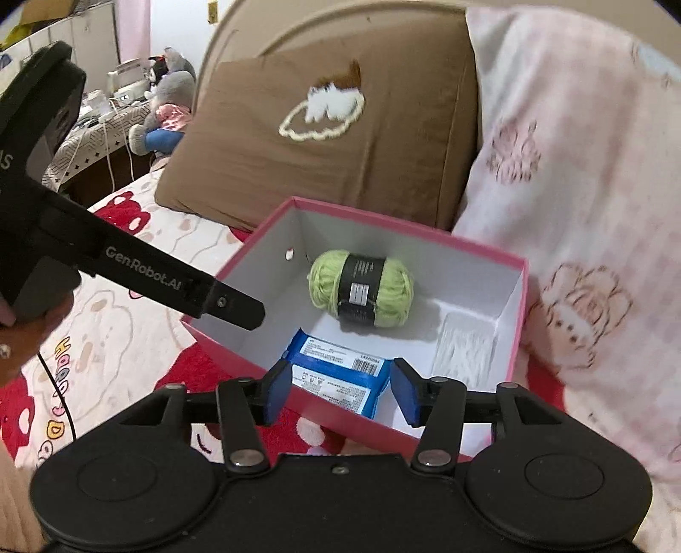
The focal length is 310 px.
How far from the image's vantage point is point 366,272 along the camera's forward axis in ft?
1.09

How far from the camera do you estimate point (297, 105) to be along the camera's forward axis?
0.41m

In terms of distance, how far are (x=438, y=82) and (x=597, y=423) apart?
1.386ft

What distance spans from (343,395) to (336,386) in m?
0.01

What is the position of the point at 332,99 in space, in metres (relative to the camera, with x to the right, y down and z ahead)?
(-0.009, -0.257, 0.358)

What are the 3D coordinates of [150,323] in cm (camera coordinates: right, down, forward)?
(-27.4, 4.0, 40.5)

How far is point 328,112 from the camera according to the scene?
36.4 centimetres

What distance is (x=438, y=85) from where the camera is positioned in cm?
28.4

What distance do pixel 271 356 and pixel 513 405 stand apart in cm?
31.0

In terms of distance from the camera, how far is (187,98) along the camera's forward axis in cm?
90.5

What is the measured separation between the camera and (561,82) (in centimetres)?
17.9

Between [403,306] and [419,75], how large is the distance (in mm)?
266

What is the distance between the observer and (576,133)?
0.19 metres

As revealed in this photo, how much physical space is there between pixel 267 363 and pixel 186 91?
3.594 ft

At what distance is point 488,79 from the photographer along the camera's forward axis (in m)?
0.26

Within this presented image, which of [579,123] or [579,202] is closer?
[579,123]

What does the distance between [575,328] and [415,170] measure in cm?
24.3

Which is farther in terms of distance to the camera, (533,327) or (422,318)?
(422,318)

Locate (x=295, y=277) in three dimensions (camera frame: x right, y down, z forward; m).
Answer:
(-0.060, -0.026, 0.431)

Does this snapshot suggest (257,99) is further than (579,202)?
Yes

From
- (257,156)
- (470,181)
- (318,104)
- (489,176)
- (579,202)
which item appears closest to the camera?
(579,202)

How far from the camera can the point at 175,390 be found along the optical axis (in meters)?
0.09

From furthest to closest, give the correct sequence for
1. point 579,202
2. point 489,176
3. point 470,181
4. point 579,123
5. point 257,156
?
point 257,156
point 470,181
point 489,176
point 579,202
point 579,123
